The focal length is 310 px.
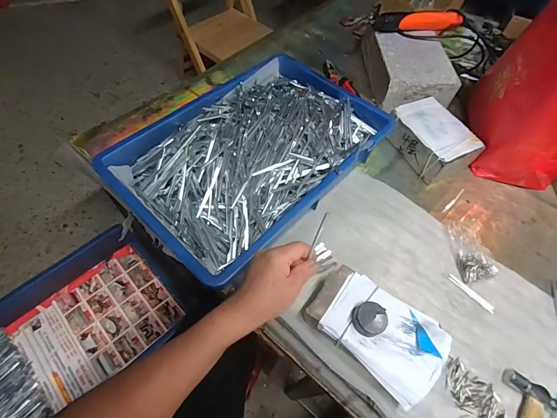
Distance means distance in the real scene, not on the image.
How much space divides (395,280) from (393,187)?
0.172 m

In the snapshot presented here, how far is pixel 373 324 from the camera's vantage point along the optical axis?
379 millimetres

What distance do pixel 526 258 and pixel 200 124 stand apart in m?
0.571

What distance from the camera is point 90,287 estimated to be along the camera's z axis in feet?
2.256

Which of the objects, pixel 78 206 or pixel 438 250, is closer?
pixel 438 250

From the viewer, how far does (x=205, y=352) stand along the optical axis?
0.306 meters

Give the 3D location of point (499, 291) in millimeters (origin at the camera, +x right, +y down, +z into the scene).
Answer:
(330, 124, 477)

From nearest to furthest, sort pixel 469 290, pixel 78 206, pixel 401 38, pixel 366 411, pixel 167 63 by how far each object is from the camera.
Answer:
pixel 366 411
pixel 469 290
pixel 401 38
pixel 78 206
pixel 167 63

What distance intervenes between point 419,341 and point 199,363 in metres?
0.262

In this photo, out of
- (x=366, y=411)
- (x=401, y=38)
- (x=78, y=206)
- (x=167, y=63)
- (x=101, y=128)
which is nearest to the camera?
(x=366, y=411)

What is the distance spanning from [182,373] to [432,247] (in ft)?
1.338

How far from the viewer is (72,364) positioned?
60.9 cm

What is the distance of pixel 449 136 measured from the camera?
555 mm

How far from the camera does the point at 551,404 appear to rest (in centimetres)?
38.4

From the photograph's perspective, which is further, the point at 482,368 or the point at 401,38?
the point at 401,38

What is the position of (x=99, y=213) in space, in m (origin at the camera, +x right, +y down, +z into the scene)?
(-0.614, 0.016, 1.069)

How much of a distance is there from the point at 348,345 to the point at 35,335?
630 millimetres

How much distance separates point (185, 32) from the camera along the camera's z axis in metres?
1.097

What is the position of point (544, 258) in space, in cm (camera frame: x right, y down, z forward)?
(42.8, 7.9, 51.5)

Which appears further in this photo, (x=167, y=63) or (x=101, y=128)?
(x=167, y=63)

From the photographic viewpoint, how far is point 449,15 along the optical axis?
66.5 centimetres

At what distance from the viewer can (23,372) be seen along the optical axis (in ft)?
1.903

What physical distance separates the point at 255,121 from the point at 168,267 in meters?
0.404
